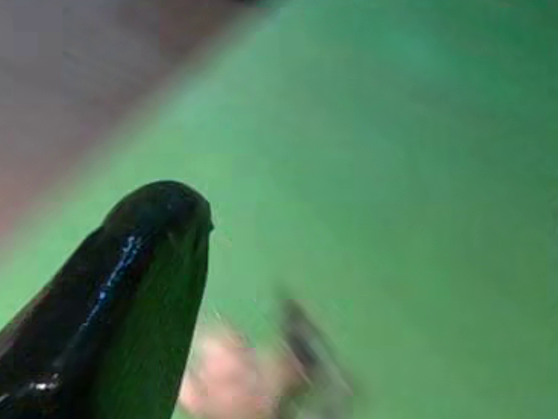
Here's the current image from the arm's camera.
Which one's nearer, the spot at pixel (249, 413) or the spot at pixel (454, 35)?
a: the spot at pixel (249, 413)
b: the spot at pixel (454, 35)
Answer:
a
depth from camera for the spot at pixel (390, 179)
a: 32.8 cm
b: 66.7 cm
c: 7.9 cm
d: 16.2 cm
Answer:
a
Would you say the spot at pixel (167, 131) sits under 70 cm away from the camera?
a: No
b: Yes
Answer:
b
